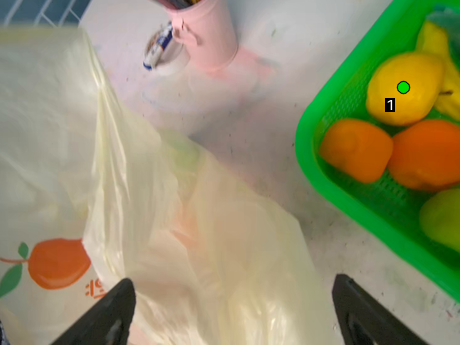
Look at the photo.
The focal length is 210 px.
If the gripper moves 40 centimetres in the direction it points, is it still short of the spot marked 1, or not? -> No.
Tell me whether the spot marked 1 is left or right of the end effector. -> Right.
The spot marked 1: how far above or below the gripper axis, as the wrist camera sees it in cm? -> Up: 5.9 centimetres.
